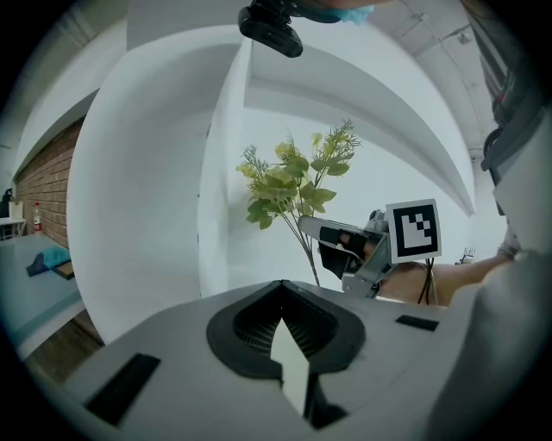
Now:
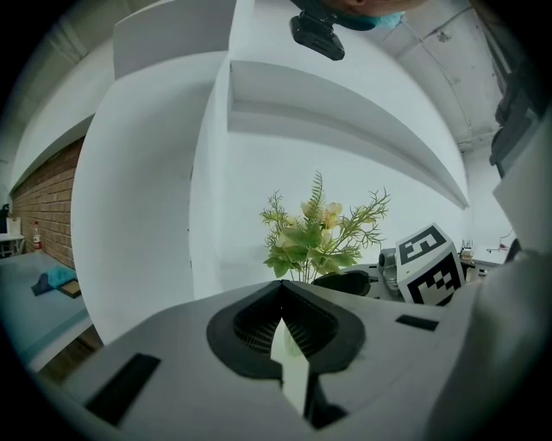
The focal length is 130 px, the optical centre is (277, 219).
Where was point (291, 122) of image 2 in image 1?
[310, 103]
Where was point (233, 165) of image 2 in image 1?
[246, 143]
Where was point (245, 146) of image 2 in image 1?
[260, 123]
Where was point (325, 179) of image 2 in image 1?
hidden
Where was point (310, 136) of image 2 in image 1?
[330, 119]
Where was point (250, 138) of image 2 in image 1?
[266, 115]
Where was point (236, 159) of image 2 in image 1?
[250, 136]
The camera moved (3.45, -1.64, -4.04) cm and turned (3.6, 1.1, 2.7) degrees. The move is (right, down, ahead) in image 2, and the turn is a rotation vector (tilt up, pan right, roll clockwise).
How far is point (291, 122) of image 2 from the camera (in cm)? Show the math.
Same point in image 1: (310, 103)
Lens distortion: too large to triangulate
Depth by eye ≈ 39.4 cm
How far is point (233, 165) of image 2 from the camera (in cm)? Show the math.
Same point in image 1: (246, 143)
Lens distortion: too large to triangulate
Depth by eye ≈ 35.0 cm
